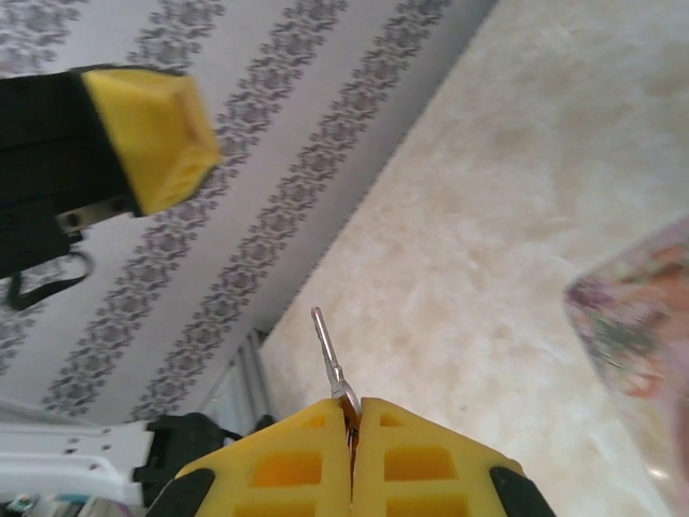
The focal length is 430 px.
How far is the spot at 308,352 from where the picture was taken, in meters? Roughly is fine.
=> around 0.57 meters
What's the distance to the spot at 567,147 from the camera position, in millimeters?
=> around 383 millimeters
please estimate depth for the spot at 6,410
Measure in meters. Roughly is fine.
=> around 0.66 meters
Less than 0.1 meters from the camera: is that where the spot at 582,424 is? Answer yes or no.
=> no
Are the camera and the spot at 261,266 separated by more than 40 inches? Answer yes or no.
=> no
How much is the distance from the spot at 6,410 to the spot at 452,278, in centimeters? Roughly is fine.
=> around 71 centimeters
